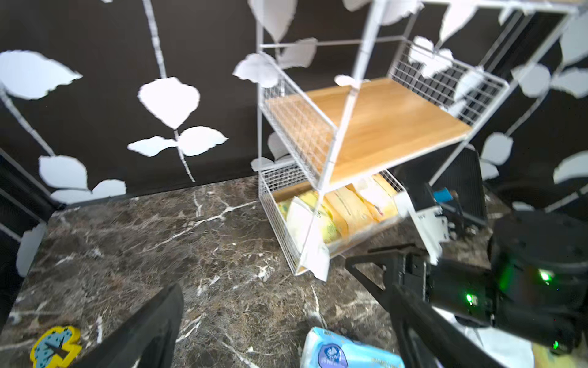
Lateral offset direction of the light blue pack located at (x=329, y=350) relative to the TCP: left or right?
right
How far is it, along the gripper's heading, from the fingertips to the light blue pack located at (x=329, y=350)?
100 millimetres
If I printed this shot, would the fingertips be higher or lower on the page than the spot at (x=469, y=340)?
higher
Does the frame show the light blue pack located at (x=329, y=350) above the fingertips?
no
